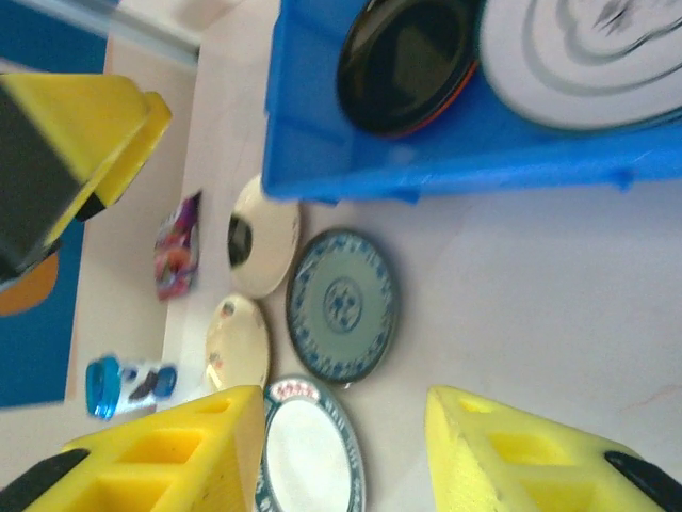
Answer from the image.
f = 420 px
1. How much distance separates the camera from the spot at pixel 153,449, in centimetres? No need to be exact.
Around 7 centimetres.
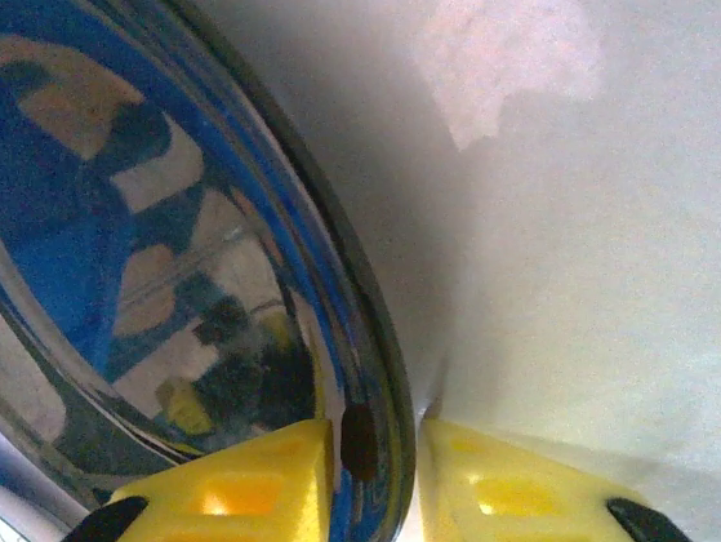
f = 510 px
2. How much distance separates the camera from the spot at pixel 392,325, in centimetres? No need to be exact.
Around 8 centimetres.
